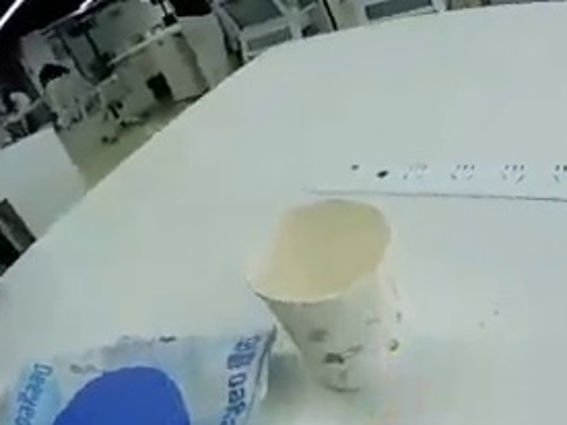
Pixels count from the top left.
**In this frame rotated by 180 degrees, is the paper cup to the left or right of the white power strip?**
right

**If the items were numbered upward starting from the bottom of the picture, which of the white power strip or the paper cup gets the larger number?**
the white power strip

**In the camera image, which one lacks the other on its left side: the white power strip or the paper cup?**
the paper cup

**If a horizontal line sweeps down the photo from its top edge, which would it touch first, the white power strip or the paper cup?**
the white power strip

